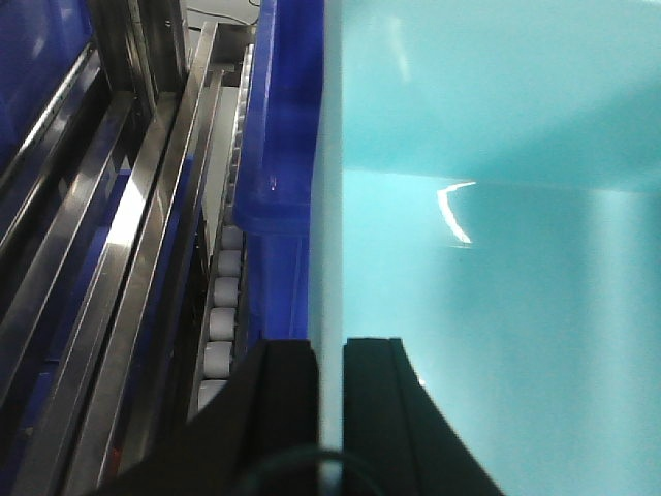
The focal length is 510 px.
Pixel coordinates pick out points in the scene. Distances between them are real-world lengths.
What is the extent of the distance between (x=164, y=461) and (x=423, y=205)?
0.656ft

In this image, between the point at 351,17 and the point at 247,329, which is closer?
the point at 351,17

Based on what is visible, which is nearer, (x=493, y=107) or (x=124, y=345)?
(x=493, y=107)

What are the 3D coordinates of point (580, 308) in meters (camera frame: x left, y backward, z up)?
(-0.117, -0.227, -0.037)

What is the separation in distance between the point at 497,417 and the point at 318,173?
0.131 meters

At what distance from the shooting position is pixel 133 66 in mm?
717

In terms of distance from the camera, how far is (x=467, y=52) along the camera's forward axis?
0.204m

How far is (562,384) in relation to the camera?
0.218 m

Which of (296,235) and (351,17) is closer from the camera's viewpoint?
(351,17)

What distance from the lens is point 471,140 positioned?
0.810ft

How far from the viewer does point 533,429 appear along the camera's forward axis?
214 mm

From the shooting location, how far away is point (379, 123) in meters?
0.244

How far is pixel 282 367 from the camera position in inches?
3.98

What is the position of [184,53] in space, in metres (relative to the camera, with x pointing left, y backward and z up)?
(0.194, -0.754, 0.251)

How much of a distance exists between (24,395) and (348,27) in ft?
1.202

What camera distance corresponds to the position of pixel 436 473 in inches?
2.81

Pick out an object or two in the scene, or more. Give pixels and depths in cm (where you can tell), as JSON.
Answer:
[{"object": "dark blue crate", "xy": [279, 133]}, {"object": "blue bin", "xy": [495, 258], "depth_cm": 23.5}]

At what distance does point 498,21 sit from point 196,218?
45.0 cm
